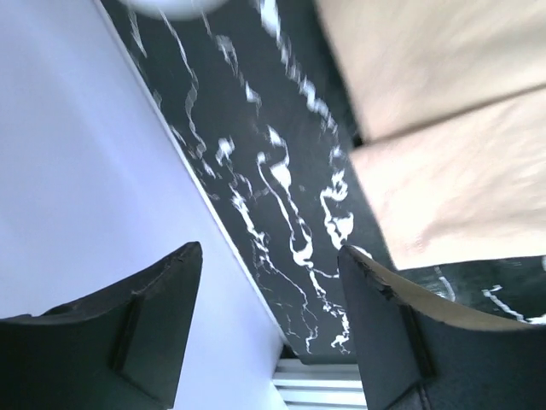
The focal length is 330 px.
Q1. how far in front of the tool tip is the tan cloth at pixel (444, 76), along the approach
Measure in millimetres. Digits only.
A1. 96

Q2. quick check: the tan cloth at pixel (444, 76) left or right of the tool tip
A2. right

